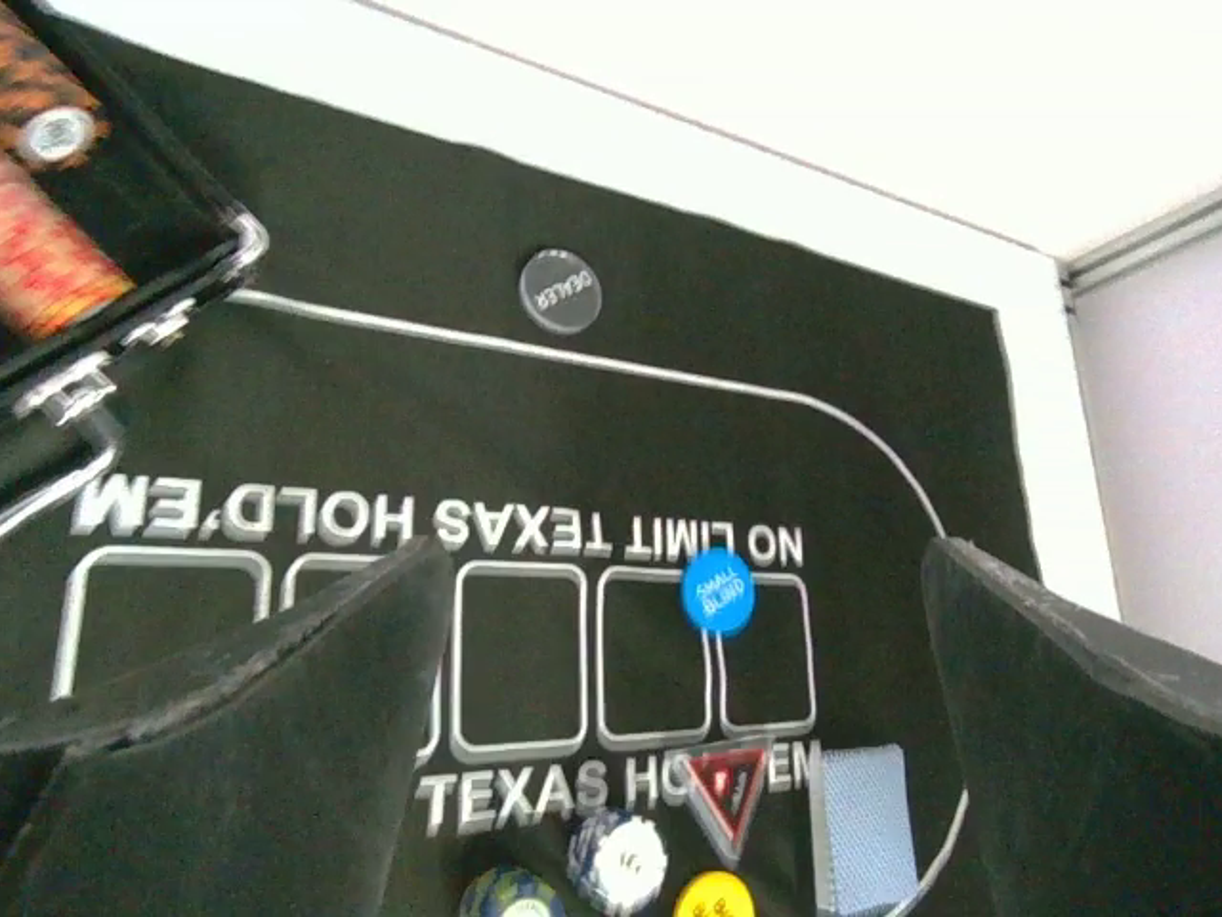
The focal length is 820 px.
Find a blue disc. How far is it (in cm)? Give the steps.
Position in the image: (715, 591)
Opposite edges: (687, 563), (748, 623)
Size in pixels = √((748 - 687)² + (623 - 563)²) = 86 px
Actual size ≈ 5.4 cm
Distance from the camera = focal length · actual size / size in pixels = 820 · 5.4 / 86 = 51.5 cm
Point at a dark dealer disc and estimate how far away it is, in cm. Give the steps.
Position in the image: (560, 291)
Opposite edges: (529, 261), (591, 323)
Size in pixels = √((591 - 529)² + (323 - 261)²) = 88 px
Actual size ≈ 5.1 cm
Distance from the camera = focal length · actual size / size in pixels = 820 · 5.1 / 88 = 47.5 cm
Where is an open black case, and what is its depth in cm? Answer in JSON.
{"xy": [107, 316], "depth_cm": 32.8}
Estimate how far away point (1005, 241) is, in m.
0.783
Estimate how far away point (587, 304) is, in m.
0.500
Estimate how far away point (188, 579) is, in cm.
35.4
